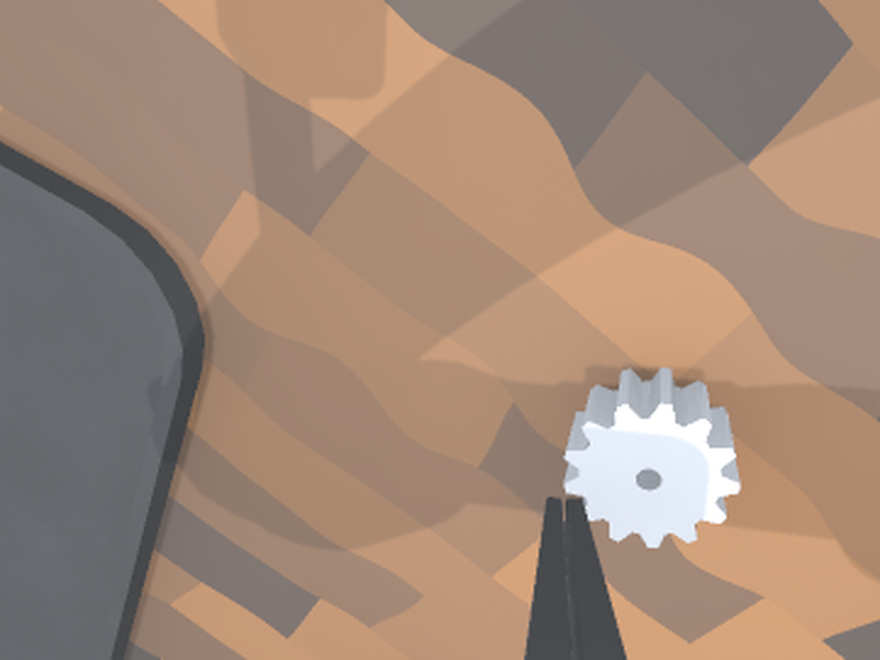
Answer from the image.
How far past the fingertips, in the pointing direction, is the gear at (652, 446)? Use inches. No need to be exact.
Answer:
1
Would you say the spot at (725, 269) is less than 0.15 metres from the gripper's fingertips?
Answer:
yep
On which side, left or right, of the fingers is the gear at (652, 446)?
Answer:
right
